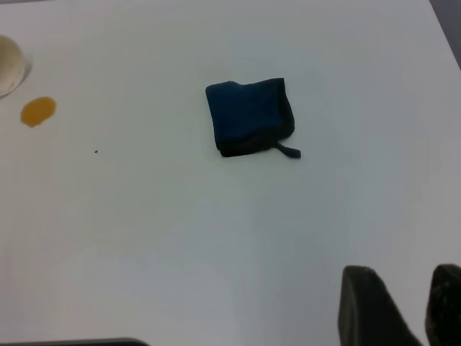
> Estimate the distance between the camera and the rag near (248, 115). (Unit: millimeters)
585
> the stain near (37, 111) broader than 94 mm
No.
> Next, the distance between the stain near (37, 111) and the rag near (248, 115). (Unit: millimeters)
299
